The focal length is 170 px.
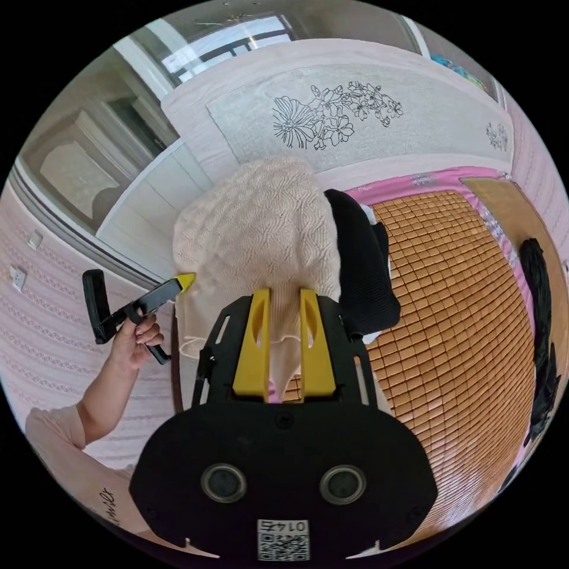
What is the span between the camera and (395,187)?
0.44m

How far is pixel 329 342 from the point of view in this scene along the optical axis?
7.7 centimetres

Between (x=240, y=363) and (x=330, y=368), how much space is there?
0.04 meters

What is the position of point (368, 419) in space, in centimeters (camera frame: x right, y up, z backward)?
(2.8, -4.3, -4.2)

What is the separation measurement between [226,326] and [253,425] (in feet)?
0.18

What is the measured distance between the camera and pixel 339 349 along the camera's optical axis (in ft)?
0.24

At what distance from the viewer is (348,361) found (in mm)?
68

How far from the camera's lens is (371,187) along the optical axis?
1.532 ft

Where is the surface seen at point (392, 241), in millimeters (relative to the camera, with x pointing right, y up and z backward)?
(280, 127, -370)

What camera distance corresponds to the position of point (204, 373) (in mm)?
63

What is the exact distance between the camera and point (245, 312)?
9.6 cm

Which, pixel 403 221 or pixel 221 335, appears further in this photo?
pixel 403 221

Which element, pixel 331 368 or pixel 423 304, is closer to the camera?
pixel 331 368

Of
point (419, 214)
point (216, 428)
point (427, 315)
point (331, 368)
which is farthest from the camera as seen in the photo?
point (419, 214)

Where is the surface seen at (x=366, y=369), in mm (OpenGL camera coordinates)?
(36, -35, -64)

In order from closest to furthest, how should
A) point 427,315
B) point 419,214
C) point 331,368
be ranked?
point 331,368
point 427,315
point 419,214

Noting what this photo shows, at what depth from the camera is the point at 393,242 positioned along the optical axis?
367mm

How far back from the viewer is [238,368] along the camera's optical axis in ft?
0.22

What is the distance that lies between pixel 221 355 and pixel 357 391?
0.06 m

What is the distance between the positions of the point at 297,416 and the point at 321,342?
0.04 m

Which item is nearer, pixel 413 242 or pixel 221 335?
pixel 221 335

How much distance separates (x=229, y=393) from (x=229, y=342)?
0.03 meters
